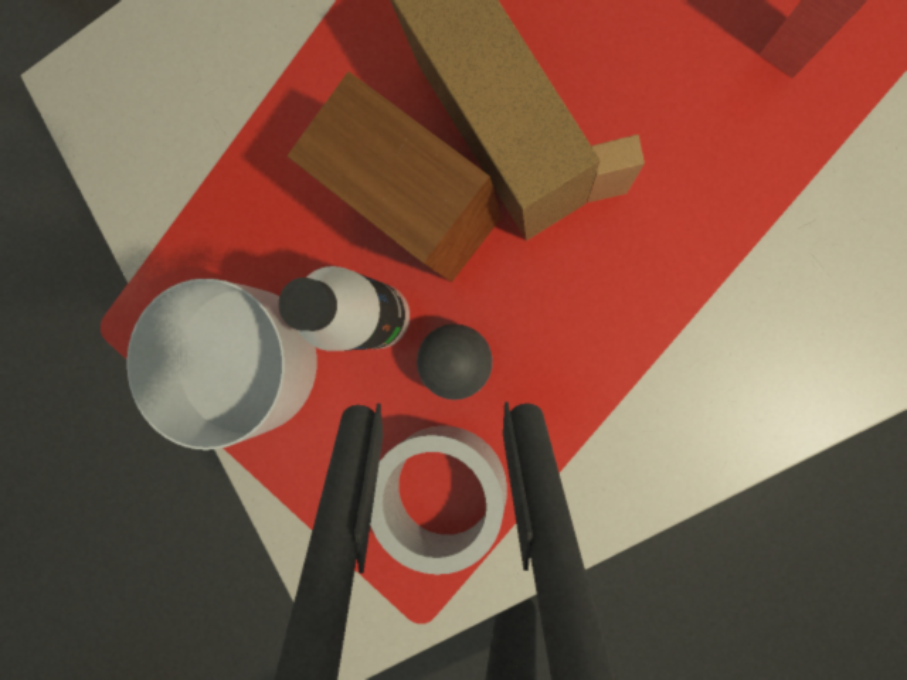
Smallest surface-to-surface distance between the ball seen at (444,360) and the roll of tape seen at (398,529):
1.0 inches
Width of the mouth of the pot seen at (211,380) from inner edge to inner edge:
4.8 inches
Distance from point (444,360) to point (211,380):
8.4 inches
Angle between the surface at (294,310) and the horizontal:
0°
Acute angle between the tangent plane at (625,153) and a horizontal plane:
0°
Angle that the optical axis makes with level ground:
81°
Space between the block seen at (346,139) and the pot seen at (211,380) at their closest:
3.8 inches
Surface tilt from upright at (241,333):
90°
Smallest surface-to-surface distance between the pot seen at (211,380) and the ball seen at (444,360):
3.6 inches
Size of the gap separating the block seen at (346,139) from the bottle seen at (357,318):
1.2 inches
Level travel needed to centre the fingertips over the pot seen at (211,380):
8.7 inches
